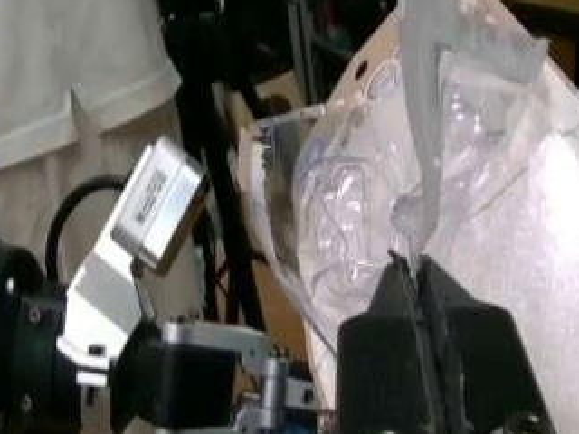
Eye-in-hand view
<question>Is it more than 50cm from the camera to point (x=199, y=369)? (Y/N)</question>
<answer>N</answer>
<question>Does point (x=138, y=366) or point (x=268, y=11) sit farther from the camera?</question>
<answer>point (x=268, y=11)</answer>
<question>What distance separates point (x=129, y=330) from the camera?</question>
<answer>23.6cm</answer>
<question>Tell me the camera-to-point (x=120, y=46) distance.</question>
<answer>66.9cm</answer>
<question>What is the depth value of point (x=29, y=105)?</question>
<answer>65.3cm</answer>
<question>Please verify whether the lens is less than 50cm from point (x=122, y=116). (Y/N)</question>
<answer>N</answer>
